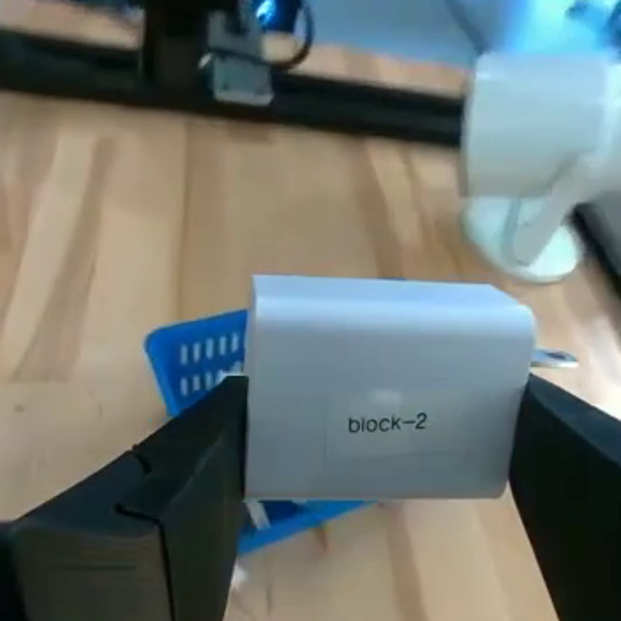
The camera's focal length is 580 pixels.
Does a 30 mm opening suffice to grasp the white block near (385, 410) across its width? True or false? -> false
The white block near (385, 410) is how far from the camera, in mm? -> Somewhere near 92 mm.
